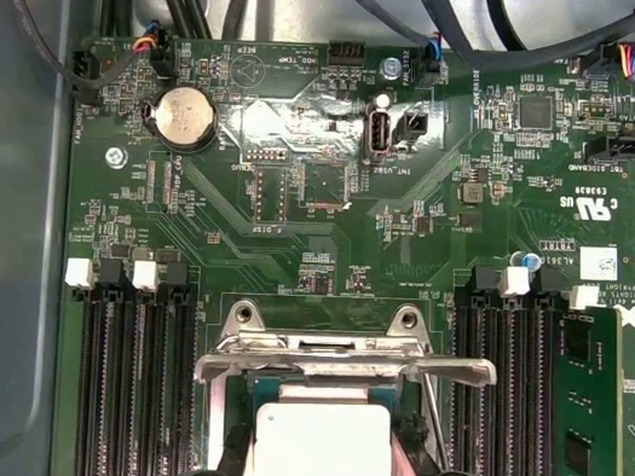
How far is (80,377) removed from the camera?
0.15 m

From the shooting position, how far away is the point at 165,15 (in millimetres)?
185

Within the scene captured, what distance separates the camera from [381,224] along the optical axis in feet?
0.55

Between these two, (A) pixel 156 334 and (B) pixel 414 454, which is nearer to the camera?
(B) pixel 414 454

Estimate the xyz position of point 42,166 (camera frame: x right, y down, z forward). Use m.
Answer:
(-0.089, -0.023, 0.150)

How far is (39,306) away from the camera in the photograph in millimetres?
149

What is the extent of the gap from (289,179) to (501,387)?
0.10 metres

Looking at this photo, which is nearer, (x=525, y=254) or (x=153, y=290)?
(x=153, y=290)

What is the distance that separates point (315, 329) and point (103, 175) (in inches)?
3.57

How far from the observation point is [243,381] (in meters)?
0.16

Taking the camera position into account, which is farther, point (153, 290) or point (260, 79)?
point (260, 79)

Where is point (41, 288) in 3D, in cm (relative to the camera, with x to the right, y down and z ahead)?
(-9.0, 1.6, 15.0)

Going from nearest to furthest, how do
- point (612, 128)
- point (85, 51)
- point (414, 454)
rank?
point (414, 454)
point (85, 51)
point (612, 128)

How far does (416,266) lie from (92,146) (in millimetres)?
120

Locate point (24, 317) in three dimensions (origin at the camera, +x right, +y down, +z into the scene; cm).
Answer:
(-9.0, 2.4, 14.1)

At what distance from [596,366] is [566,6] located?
5.50 inches

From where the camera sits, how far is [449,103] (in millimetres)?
173

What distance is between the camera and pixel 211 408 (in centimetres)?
15.7

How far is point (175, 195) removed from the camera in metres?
0.16

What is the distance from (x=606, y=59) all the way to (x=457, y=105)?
4.9 centimetres

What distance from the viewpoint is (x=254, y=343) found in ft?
0.52

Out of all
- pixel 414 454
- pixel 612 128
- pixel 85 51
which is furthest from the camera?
pixel 612 128

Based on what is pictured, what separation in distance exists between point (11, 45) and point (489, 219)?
0.16 meters
